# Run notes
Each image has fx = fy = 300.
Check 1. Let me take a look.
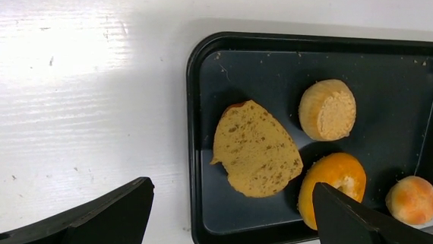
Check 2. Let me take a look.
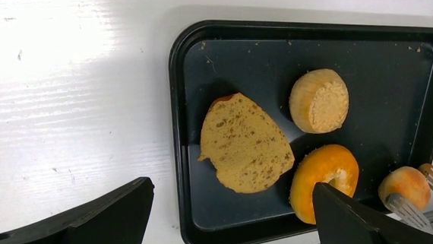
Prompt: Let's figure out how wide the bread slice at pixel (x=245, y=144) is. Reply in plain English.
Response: The real-world width of the bread slice at pixel (x=245, y=144) is close to 7.5 cm.

